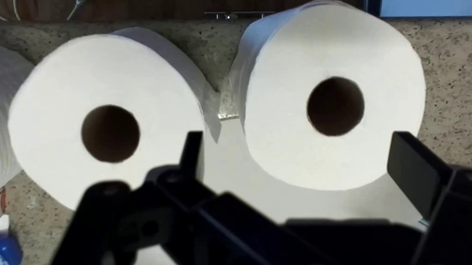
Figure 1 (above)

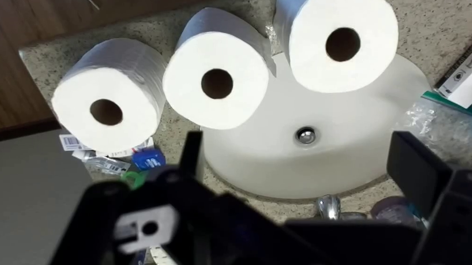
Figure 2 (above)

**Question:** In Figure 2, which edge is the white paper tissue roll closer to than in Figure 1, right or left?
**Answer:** Left.

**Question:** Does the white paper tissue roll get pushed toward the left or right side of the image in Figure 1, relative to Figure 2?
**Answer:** Right.

